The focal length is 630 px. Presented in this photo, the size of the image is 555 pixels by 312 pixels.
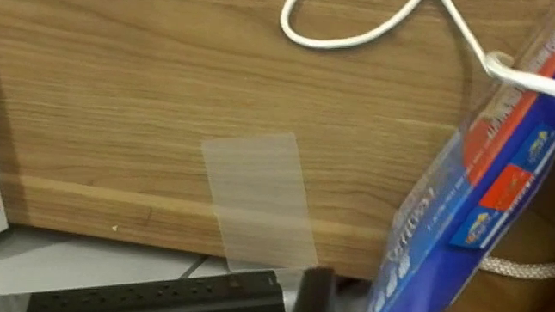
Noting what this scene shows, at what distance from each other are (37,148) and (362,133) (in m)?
0.33

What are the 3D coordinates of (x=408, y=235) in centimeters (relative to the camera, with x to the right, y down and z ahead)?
(8.3, 5.1, 39.1)

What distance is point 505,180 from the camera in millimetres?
320

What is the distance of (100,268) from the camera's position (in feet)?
2.17

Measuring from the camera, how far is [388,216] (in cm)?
57.4

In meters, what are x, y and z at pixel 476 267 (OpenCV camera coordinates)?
(0.123, 0.069, 0.375)

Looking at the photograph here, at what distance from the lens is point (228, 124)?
0.60 m

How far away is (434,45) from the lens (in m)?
0.52

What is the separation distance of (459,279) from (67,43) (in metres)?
0.44

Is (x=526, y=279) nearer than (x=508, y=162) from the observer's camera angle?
No

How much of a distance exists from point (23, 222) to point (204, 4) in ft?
1.02

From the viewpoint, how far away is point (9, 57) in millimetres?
660

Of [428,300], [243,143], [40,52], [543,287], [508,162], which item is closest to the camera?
[508,162]

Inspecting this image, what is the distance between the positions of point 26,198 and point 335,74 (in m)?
0.35

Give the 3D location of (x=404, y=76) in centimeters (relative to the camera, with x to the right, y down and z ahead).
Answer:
(10.9, -6.9, 53.6)

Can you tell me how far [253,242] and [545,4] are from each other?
343 mm

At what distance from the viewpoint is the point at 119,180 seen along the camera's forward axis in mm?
657

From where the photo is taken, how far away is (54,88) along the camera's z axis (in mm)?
653

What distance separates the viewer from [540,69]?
296 millimetres

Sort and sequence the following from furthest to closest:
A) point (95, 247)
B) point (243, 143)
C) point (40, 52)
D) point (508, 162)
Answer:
1. point (95, 247)
2. point (40, 52)
3. point (243, 143)
4. point (508, 162)

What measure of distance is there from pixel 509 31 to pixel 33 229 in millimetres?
547

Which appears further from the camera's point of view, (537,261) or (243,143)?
(243,143)

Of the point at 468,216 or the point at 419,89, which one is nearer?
the point at 468,216
